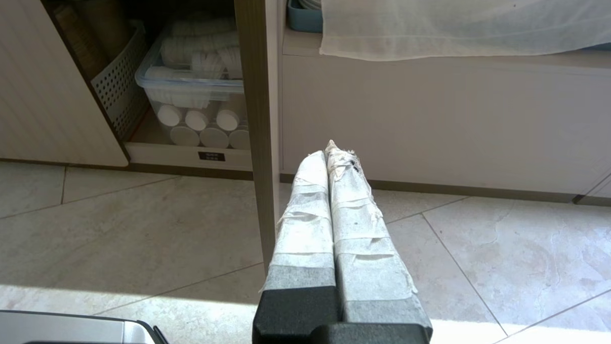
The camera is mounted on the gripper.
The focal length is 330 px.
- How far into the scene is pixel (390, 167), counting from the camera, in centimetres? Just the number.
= 89
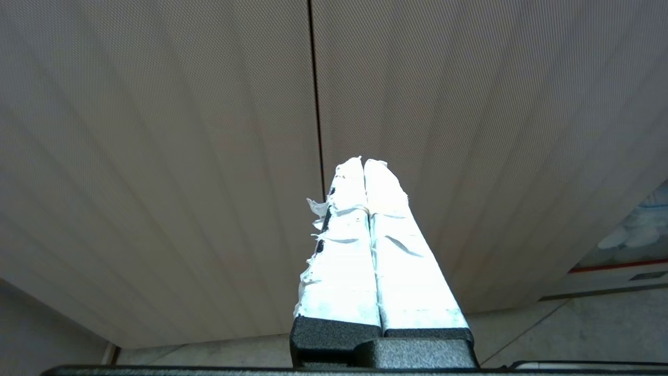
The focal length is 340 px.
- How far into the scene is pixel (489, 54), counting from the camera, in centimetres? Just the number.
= 26
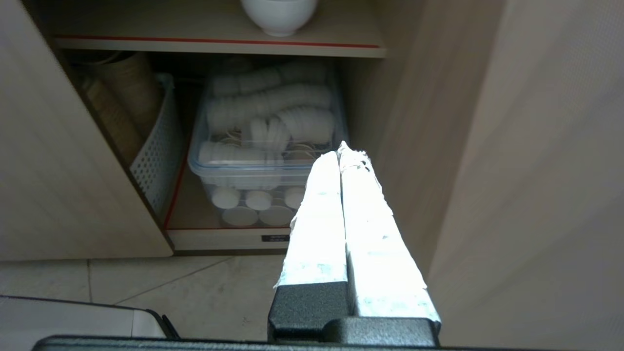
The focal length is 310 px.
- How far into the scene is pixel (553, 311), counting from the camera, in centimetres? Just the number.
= 22
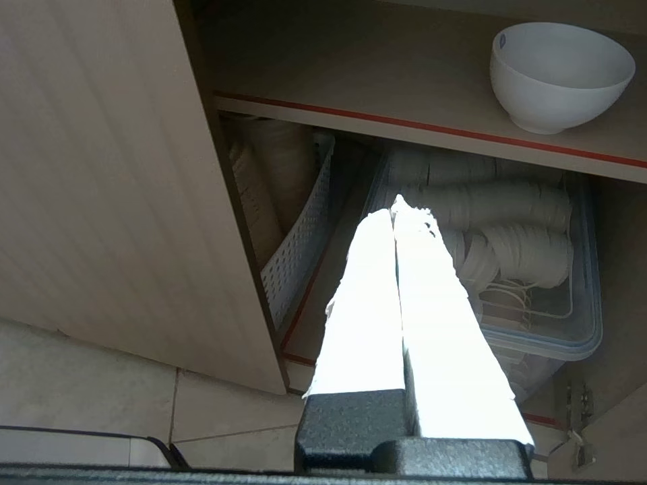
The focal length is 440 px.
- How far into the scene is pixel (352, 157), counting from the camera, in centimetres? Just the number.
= 83
